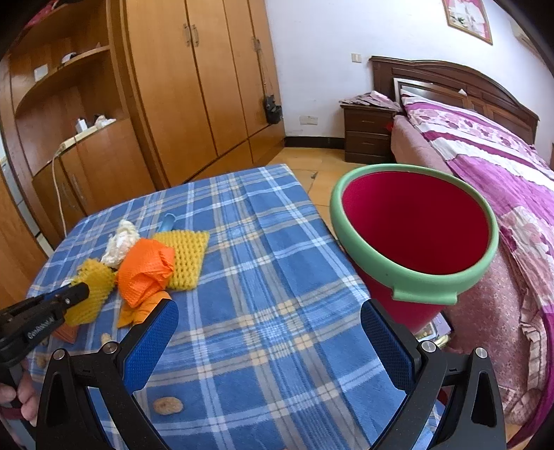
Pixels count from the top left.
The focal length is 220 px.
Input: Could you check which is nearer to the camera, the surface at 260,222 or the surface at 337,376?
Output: surface at 337,376
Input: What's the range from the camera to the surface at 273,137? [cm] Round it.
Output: 191
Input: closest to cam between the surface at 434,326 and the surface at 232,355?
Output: surface at 232,355
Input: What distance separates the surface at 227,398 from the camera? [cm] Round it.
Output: 12
